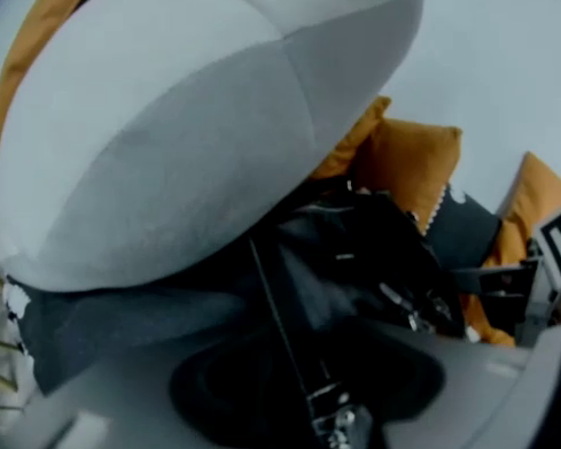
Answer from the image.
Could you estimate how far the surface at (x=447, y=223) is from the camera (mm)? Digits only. 296
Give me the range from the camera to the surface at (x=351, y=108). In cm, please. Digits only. 11.1
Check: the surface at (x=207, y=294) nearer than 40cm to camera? yes
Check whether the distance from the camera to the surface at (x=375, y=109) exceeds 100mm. yes
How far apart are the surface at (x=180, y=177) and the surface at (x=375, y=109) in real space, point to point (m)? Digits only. 0.309
